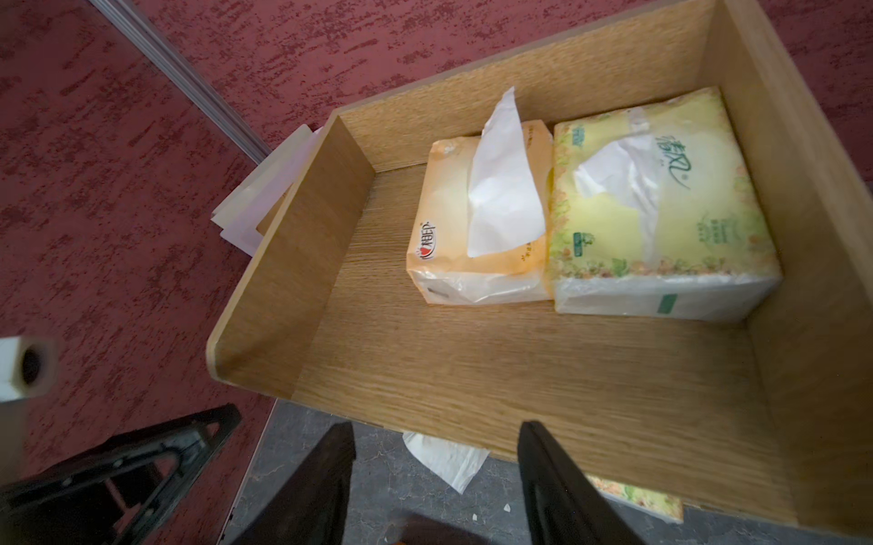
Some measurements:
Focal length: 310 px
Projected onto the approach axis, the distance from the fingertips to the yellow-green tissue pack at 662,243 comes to 3.1 inches.
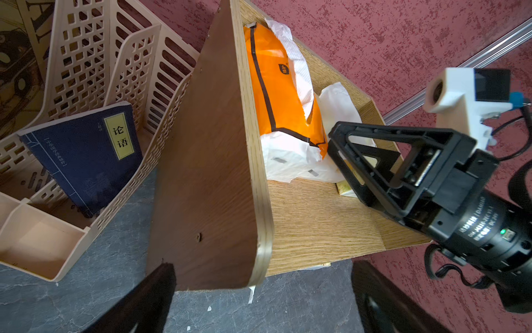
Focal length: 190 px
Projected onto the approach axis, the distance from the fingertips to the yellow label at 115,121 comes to 9.7 inches.
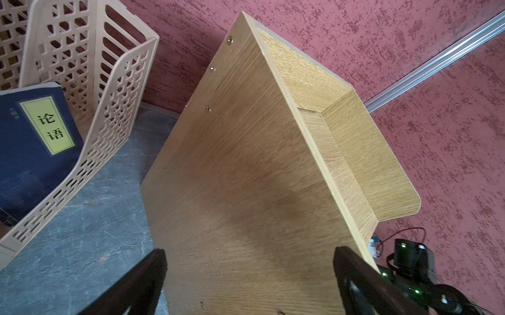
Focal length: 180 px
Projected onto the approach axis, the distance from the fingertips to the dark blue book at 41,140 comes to 6.9 inches.
